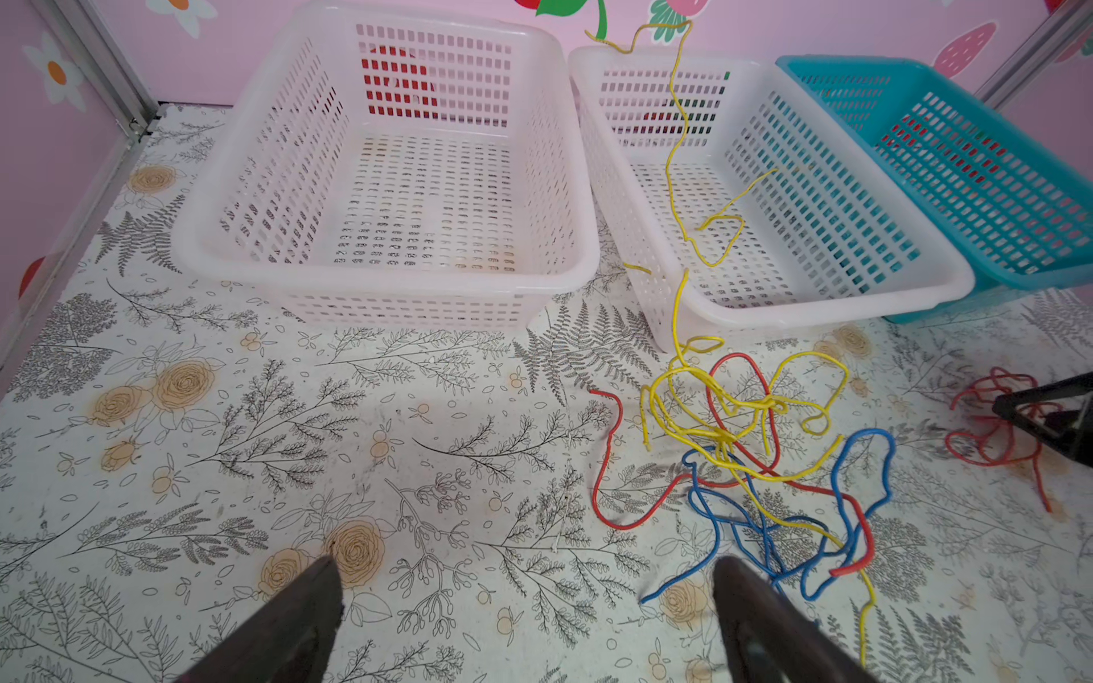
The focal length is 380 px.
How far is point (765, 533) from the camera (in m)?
0.287
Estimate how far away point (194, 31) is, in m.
0.420
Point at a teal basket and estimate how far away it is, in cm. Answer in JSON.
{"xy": [890, 112], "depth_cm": 54.6}
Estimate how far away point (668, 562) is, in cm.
27.2
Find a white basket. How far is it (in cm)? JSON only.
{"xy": [393, 195], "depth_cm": 40.7}
